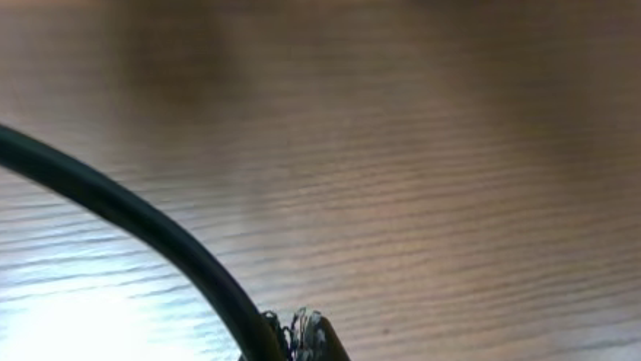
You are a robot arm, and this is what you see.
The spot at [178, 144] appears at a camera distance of 165 mm.
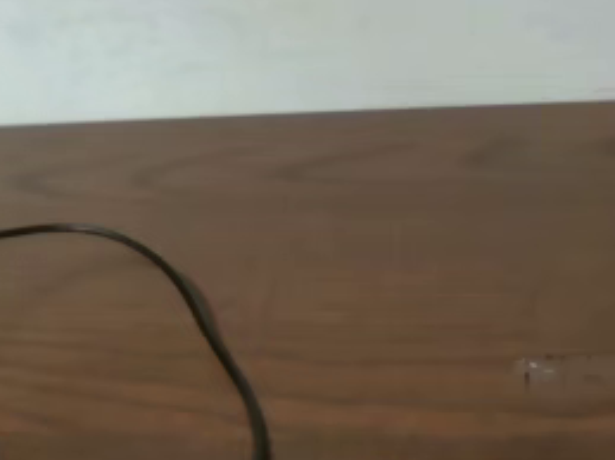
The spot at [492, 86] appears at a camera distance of 579 mm.
